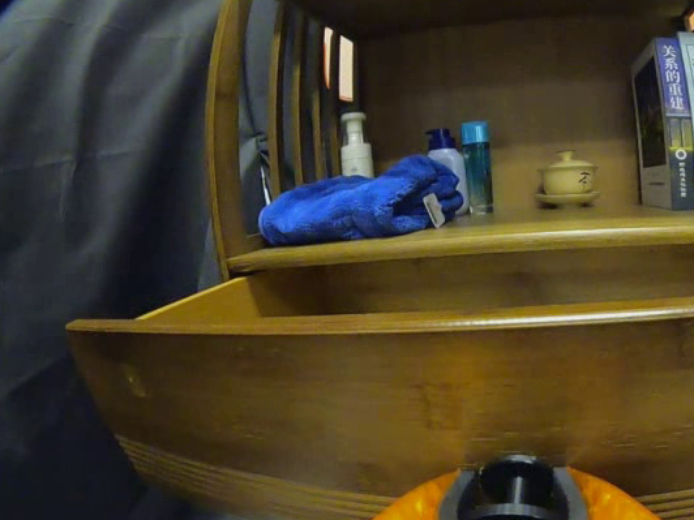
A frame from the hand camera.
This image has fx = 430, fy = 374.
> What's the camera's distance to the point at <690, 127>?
34.5 cm, roughly.
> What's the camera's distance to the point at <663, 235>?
24.2 cm, roughly.
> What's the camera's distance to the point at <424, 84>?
67.2 cm, roughly.
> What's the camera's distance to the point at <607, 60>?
52.4 cm, roughly.
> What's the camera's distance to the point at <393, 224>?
38.1 cm, roughly.
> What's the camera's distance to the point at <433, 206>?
43.7 cm, roughly.
